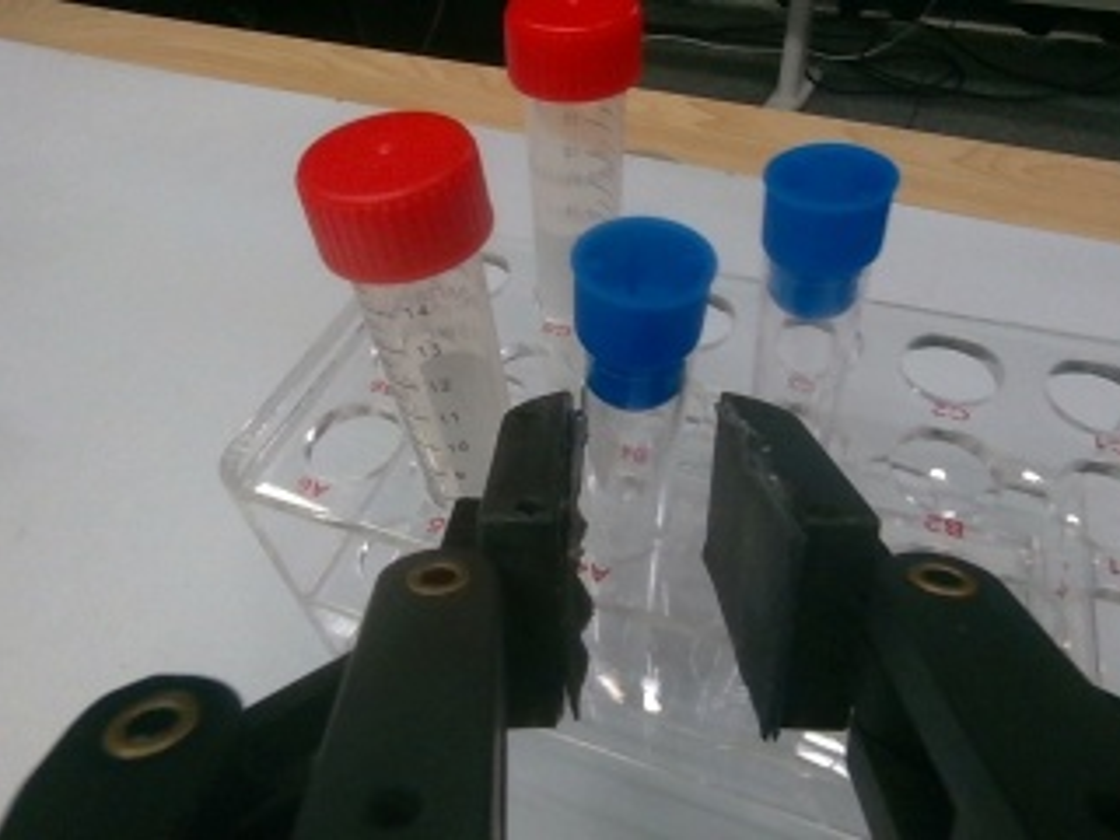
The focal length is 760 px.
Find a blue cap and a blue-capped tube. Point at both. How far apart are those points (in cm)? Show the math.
Blue cap: at (638, 257), depth ≈ 7.7 cm
Blue-capped tube: at (831, 180), depth ≈ 9.4 cm
Difference in the image plane ≈ 2.9 cm
Depth difference = 9.4 - 7.7 = 1.7 cm
Total distance = sqrt(difference in the image plane^2 + depth difference^2) = sqrt(2.9^2 + 1.7^2) = 3.4 cm
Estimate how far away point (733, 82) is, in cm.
169.9
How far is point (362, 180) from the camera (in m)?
0.081
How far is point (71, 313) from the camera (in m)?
0.278
